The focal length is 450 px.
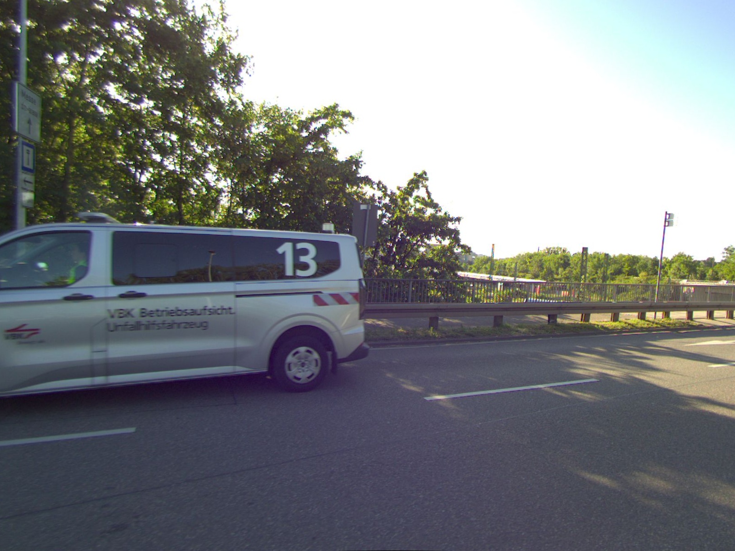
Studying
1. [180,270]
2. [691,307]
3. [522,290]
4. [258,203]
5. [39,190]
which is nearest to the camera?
[180,270]

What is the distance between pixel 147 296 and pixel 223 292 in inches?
30.0

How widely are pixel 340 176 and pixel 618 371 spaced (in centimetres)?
892

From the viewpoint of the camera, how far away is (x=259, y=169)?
12803 mm

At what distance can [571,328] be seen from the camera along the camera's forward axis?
11688 millimetres

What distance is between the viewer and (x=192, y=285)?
5.15 m

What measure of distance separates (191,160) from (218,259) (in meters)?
9.55

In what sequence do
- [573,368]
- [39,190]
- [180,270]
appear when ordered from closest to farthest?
1. [180,270]
2. [573,368]
3. [39,190]

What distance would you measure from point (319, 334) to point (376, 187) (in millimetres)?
11453

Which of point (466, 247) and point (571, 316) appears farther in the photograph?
point (466, 247)

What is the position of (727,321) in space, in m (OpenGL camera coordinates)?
(12.53, -1.54, -14.95)

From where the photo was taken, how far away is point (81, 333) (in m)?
4.73

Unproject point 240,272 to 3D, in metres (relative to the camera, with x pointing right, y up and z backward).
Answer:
(-1.45, 0.03, -5.32)

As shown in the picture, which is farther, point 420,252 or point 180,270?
point 420,252

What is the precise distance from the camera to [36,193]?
11112mm

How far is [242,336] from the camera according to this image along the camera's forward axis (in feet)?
17.6

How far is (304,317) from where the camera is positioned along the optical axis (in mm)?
5612

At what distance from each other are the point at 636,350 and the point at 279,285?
7533 millimetres

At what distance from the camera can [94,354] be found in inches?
192

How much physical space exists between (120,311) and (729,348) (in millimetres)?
11457

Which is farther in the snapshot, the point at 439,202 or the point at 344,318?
the point at 439,202

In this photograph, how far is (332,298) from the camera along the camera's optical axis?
5758mm

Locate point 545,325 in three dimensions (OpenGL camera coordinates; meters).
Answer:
(4.68, -1.26, -11.63)
